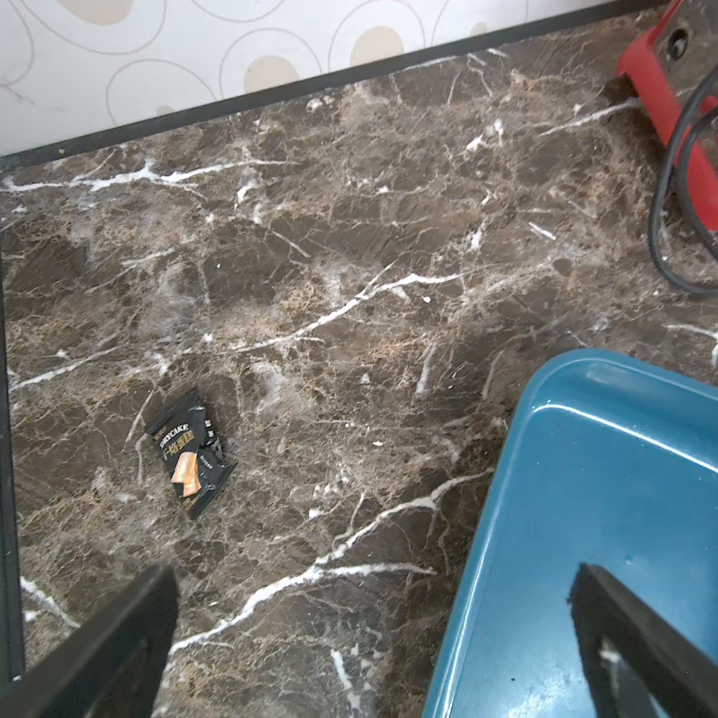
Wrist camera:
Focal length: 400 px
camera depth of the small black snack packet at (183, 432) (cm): 30.2
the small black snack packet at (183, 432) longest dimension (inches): 3.0
